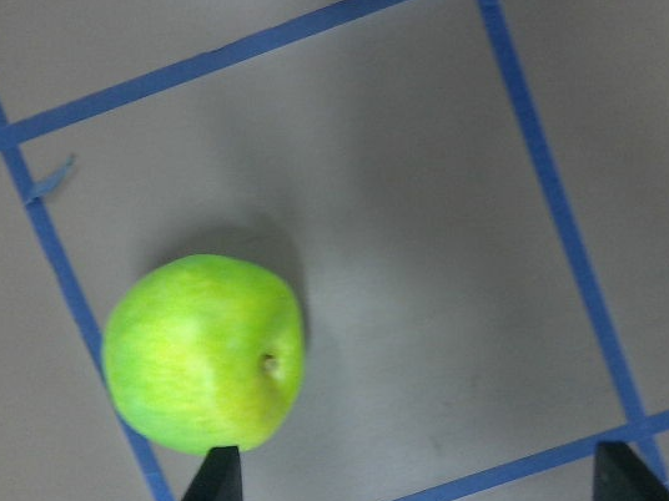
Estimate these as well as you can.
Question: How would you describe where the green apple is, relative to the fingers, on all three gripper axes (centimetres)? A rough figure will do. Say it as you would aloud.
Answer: eight centimetres left, one centimetre up, six centimetres forward

